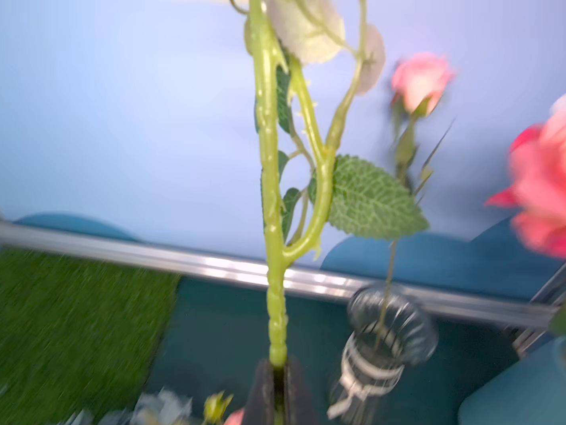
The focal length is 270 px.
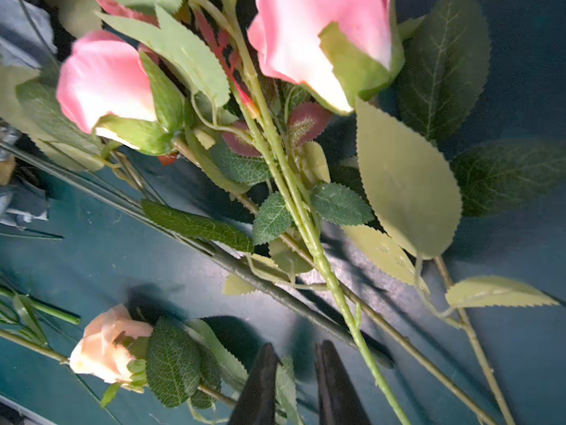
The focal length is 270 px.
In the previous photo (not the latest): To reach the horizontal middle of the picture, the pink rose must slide left.
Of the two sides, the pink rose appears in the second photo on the left.
